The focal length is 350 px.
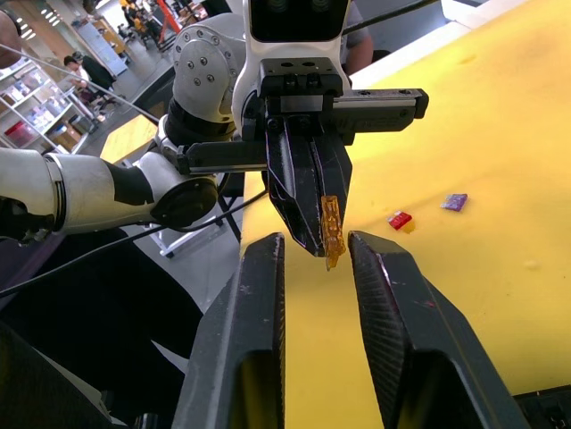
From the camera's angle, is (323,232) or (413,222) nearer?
(323,232)

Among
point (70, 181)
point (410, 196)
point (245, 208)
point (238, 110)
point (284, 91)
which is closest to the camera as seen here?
point (284, 91)

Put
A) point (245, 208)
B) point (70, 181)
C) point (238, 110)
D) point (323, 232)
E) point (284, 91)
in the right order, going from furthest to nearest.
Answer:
point (245, 208)
point (70, 181)
point (238, 110)
point (284, 91)
point (323, 232)

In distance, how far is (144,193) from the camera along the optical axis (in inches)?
12.51

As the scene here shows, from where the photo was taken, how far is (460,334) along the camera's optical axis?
6.1 cm

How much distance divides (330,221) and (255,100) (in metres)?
0.09

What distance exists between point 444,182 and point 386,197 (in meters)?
0.06

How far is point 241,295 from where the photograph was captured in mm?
67

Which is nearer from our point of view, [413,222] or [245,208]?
[413,222]

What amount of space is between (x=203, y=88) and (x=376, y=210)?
0.20 meters

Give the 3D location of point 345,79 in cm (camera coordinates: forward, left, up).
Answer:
(17.7, -3.1, 6.9)

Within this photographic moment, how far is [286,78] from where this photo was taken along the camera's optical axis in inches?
6.06

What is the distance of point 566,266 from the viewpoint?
0.23 metres

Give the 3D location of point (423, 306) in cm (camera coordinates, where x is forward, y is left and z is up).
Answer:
(6.5, -2.6, -1.7)

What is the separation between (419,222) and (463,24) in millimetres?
438

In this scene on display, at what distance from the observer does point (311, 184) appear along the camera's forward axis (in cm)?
12.7

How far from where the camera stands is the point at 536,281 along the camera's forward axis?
0.767ft

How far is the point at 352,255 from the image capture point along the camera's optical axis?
10.4 centimetres

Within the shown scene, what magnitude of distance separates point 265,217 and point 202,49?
9.10 inches

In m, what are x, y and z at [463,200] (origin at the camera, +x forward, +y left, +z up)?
(0.310, -0.161, 0.013)

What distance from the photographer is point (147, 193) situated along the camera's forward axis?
0.32m

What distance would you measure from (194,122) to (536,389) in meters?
0.29

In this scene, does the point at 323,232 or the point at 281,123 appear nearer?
the point at 323,232
